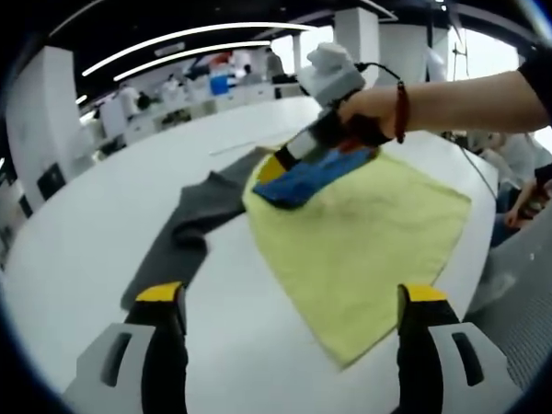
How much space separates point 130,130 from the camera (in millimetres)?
1593

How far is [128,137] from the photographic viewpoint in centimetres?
161.3

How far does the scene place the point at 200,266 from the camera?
214 mm

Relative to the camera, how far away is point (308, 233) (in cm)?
23.7

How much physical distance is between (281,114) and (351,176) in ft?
1.767

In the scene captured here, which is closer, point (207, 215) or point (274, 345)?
point (274, 345)

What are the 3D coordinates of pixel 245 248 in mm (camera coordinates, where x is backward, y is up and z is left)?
(-231, -50, 37)

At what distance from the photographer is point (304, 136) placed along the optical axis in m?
0.208

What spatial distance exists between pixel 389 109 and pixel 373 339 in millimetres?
222

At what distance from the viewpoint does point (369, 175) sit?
0.325m

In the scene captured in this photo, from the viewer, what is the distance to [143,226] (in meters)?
0.279

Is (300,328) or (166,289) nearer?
(166,289)

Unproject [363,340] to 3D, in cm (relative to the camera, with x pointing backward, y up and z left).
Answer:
(-12.8, -11.7, -7.4)

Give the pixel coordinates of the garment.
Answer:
(356,236)

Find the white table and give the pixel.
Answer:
(89,236)

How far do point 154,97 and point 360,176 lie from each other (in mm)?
6011

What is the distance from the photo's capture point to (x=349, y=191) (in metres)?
0.292

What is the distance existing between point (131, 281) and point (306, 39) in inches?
247.43

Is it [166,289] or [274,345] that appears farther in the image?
[274,345]
